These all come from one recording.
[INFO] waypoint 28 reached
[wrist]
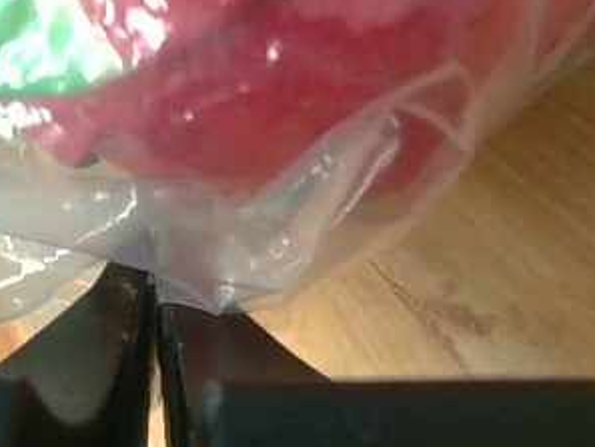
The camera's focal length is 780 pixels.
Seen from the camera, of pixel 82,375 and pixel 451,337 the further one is pixel 451,337.
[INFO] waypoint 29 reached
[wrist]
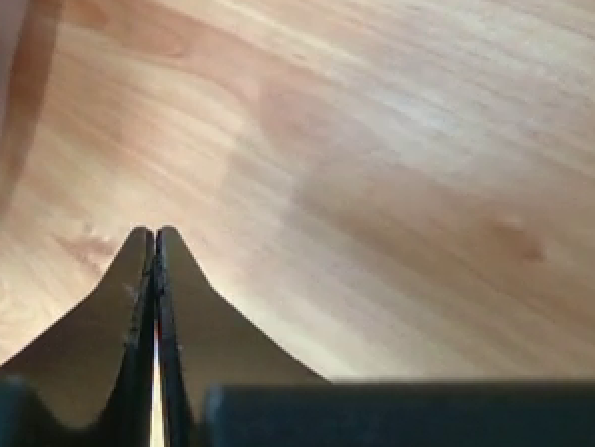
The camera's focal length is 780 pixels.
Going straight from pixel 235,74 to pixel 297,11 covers 0.8 inches.
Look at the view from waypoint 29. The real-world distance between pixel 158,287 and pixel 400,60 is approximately 2.6 inches.
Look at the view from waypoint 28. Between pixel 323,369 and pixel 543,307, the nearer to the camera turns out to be pixel 543,307.
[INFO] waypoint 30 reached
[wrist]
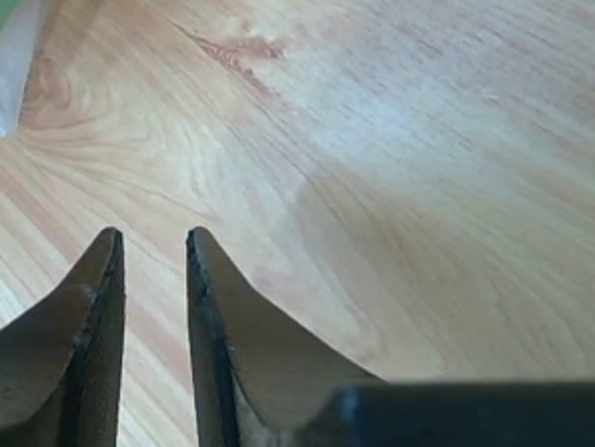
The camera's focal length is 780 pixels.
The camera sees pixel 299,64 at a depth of 6.5 inches.
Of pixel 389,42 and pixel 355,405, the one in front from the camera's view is pixel 355,405.
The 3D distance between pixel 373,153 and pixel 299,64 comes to 1.0 inches.
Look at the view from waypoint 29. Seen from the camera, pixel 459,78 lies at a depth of 5.7 inches.
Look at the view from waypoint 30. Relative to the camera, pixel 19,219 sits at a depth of 8.7 inches.
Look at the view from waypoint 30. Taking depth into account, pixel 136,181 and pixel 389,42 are 3.0 inches apart.
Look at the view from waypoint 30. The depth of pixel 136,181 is 7.7 inches.
